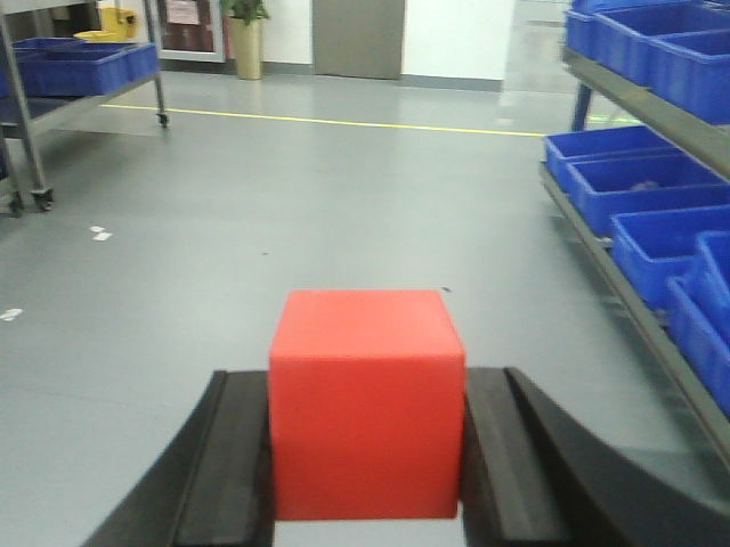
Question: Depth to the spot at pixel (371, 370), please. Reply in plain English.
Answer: Roughly 0.10 meters.

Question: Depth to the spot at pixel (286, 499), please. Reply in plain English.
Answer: Roughly 0.11 meters.

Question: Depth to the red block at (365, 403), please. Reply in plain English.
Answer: Roughly 0.10 meters.

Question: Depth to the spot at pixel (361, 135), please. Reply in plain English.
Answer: Roughly 3.68 meters.

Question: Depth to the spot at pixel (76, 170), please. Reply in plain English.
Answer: Roughly 2.98 meters.

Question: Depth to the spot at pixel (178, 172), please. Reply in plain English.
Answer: Roughly 3.00 meters.

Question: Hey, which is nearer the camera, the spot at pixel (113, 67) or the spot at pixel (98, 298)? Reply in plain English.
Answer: the spot at pixel (98, 298)

